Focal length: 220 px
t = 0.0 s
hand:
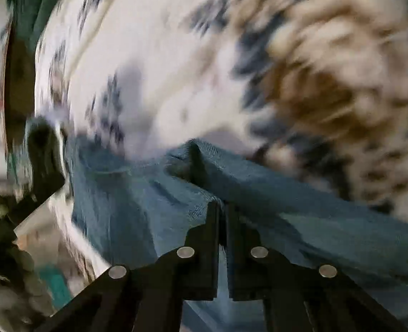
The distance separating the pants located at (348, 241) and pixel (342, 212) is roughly 1.7 cm.
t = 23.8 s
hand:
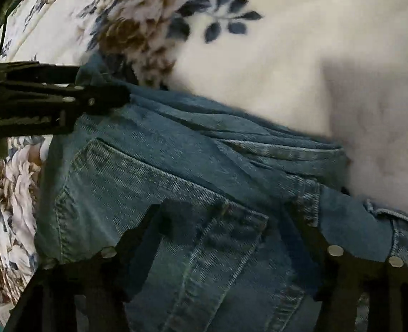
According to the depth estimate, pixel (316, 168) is 10.4 cm from the camera.
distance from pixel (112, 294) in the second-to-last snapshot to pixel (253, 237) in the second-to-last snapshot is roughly 6.1 cm
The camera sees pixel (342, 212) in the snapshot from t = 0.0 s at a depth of 9.5 cm.
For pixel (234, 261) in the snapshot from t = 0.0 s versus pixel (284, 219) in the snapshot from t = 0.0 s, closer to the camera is pixel (234, 261) in the snapshot from t = 0.0 s.
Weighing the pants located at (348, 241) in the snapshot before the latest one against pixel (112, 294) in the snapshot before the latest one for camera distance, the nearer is pixel (112, 294) in the snapshot before the latest one.
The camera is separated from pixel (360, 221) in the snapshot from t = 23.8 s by 9.2 cm.
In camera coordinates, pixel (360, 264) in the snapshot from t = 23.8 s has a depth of 6.1 cm.
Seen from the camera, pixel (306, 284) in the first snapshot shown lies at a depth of 6.2 cm.
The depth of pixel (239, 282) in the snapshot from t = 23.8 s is 10.9 cm.
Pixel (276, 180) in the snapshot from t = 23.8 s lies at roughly 10.9 cm from the camera.
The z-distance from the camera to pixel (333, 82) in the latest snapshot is 10.7 cm.
